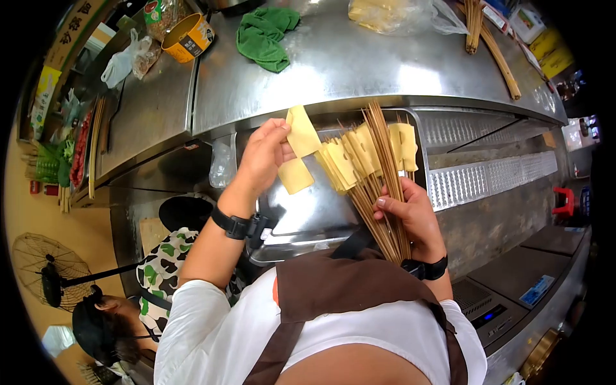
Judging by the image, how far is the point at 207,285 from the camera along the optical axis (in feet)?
0.797

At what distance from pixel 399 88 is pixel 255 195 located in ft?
0.999

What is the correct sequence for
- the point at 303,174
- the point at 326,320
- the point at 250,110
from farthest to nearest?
the point at 303,174, the point at 250,110, the point at 326,320

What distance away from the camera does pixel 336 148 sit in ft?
1.115

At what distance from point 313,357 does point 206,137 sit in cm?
46.5

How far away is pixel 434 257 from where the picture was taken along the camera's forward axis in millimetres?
257

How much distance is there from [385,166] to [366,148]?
0.238ft

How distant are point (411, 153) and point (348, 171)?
0.129 meters

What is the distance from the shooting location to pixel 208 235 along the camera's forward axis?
0.893ft

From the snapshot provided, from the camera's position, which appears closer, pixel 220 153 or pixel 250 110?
pixel 250 110

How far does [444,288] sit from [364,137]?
1.078 ft

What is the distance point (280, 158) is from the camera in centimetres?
32.4

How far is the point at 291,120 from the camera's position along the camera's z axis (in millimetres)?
289

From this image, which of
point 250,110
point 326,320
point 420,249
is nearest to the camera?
point 326,320

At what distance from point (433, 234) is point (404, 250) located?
0.225 ft

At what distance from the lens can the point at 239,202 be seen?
0.272 metres

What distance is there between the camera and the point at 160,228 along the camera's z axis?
2.694ft

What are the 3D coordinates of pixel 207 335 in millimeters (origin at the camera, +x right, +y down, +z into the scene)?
(-105, 152, 154)

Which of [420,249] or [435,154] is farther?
[435,154]

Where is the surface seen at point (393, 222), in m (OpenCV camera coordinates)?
(0.152, 0.046, 0.307)

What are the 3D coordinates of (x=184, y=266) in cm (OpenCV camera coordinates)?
(-19.8, 11.8, 26.8)

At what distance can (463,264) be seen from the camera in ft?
3.156
